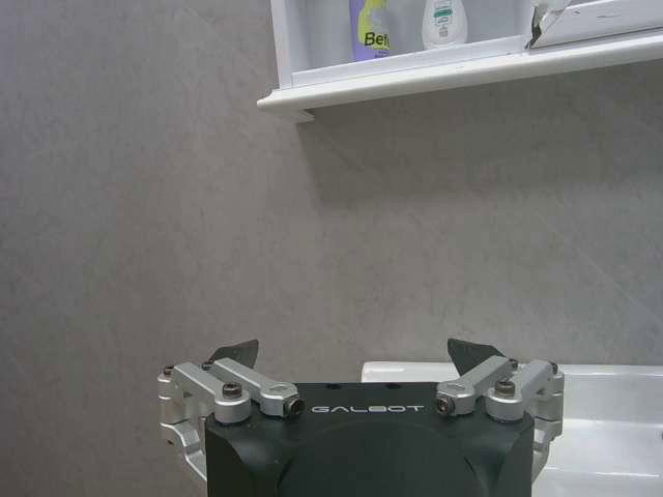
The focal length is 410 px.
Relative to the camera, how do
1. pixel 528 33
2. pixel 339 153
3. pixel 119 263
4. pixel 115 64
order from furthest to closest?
1. pixel 119 263
2. pixel 115 64
3. pixel 339 153
4. pixel 528 33

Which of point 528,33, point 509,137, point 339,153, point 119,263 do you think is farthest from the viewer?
point 119,263

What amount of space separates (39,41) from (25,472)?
2.878 feet

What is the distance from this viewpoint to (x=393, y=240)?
58.2 cm

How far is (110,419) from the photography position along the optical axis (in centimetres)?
78.4

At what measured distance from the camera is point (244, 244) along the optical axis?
0.643m

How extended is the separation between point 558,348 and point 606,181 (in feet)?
0.749

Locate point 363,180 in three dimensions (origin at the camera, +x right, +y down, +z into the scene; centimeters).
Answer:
(4.2, -10.3, 57.8)

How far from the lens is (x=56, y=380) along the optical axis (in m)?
0.802

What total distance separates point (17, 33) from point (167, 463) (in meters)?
0.810

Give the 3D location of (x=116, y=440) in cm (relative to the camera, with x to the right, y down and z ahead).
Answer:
(-42.9, 37.1, 78.9)

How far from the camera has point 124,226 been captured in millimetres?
694

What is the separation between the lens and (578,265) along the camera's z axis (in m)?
0.527

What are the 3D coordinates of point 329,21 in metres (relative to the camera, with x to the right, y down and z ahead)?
(-0.005, -0.316, 0.548)

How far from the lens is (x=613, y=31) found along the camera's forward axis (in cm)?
38.2

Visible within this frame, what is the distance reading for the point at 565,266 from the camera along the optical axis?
53.1cm

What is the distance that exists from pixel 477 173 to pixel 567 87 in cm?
14.4

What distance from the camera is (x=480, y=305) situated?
1.862 feet

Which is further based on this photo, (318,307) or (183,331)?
(183,331)

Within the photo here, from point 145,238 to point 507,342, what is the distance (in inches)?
23.54

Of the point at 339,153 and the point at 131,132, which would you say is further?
the point at 131,132

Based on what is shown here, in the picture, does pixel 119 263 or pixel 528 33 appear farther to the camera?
pixel 119 263

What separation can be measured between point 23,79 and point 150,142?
0.893 feet
